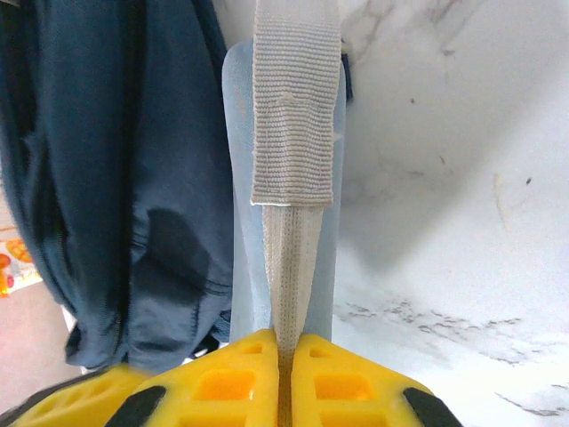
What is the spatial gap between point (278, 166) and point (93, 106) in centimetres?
10.5

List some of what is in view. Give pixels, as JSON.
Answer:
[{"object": "pale blue pouch", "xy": [239, 133]}]

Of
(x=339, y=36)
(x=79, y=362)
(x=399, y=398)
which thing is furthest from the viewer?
(x=79, y=362)

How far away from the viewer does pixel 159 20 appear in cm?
14.8

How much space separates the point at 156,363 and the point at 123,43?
17.0 centimetres

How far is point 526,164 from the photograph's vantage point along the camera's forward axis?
10.3 centimetres

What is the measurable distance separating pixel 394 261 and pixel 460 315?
30 millimetres

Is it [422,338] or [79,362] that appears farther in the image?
[79,362]

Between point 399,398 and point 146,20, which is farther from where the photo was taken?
point 146,20

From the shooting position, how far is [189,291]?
178 millimetres

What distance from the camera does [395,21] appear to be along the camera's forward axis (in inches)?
4.85

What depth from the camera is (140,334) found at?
0.191 meters

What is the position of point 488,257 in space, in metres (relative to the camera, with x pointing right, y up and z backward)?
(0.068, -0.014, -0.116)

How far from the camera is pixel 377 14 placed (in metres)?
0.128

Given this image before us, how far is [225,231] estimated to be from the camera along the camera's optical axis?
0.548 ft

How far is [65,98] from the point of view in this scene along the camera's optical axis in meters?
0.140

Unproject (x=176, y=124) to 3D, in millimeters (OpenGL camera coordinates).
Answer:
(-47, 41, -154)
